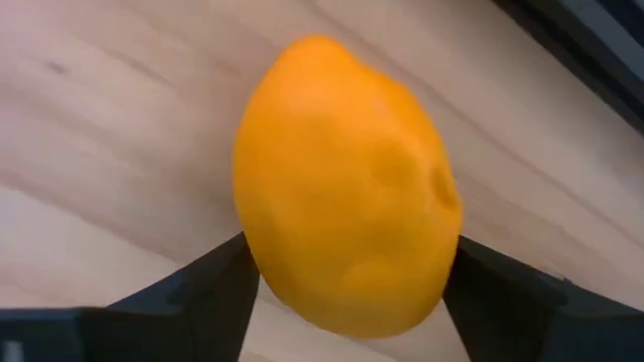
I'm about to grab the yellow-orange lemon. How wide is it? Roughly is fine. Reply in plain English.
It's about 3 inches across.

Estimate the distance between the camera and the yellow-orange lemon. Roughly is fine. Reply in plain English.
Depth: 3 inches.

